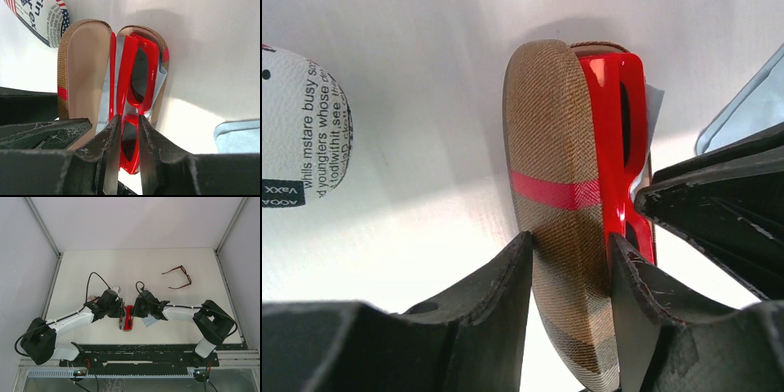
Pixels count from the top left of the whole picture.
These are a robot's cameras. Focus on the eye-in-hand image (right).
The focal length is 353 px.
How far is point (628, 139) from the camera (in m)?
0.162
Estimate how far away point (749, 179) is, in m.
0.127
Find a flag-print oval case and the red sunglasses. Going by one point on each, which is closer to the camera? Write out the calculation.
Flag-print oval case: pixel (275, 122), depth ≈ 11.9 cm
Red sunglasses: pixel (618, 122), depth ≈ 14.9 cm
Depths: 11.9 < 14.9
Closer to the camera: flag-print oval case
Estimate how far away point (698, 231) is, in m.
0.150
